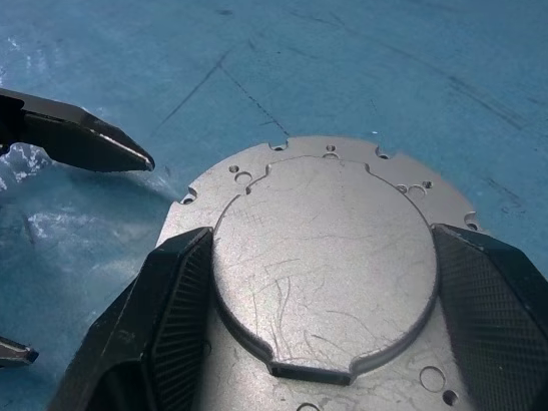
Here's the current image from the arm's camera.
camera to the lid at (326, 257) distance pls
[mm] A rough figure will do. -> 97 mm
camera to the point at (162, 42) distance pls
[mm] A rough figure will do. -> 242 mm
camera to the point at (87, 337) distance pls
[mm] A rough figure will do. -> 64 mm
camera to the point at (507, 178) distance pls
[mm] A rough figure will do. -> 168 mm
camera to the point at (266, 61) distance pls
[mm] A rough figure will do. -> 226 mm
camera to the point at (54, 214) distance pls
[mm] A rough figure will do. -> 174 mm
At what distance from the camera does the point at (36, 396) appear, in mm? A rough figure will do. -> 130 mm
